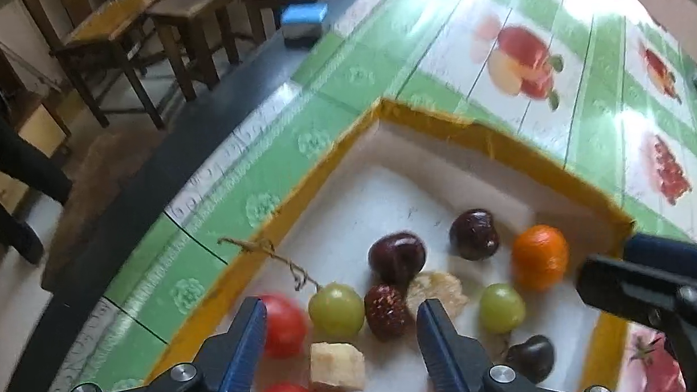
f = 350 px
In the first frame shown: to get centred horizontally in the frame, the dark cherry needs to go left.
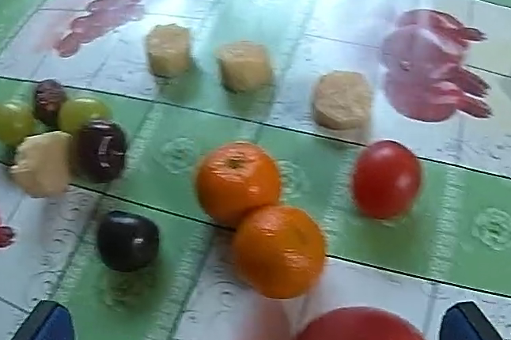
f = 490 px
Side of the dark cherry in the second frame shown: left.
